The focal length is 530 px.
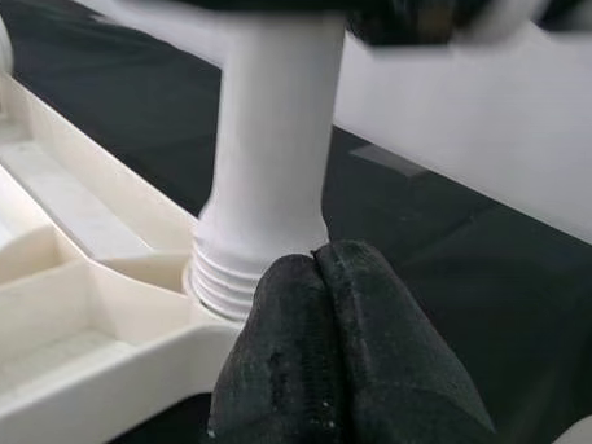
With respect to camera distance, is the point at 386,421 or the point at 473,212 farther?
the point at 473,212

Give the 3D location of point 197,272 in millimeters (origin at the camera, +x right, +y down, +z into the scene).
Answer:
(-34, 17, 180)

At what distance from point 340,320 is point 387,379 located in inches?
0.48

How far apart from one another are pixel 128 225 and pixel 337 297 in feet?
0.723

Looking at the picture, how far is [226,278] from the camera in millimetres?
173

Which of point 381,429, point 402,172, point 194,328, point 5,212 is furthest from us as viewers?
point 402,172

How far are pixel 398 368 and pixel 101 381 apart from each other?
107 mm

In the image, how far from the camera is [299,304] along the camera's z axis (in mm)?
72

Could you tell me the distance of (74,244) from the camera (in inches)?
8.04

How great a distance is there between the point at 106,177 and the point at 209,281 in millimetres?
142

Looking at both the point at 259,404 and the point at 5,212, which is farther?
the point at 5,212

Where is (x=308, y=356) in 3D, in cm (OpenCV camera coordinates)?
(0.2, 1.6, 6.4)

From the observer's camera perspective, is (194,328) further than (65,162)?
No

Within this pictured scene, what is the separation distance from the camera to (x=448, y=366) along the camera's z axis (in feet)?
0.215

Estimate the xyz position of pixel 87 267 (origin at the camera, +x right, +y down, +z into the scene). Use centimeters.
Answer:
(-7.7, 1.7, 19.4)

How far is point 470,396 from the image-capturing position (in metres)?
0.063

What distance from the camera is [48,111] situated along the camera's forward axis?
333 mm

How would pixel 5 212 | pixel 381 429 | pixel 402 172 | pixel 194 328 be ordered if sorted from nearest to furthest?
pixel 381 429, pixel 194 328, pixel 5 212, pixel 402 172

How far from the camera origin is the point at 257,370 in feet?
0.209

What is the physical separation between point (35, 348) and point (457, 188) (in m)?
0.287

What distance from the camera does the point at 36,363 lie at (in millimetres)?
187

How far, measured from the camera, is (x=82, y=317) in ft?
0.659
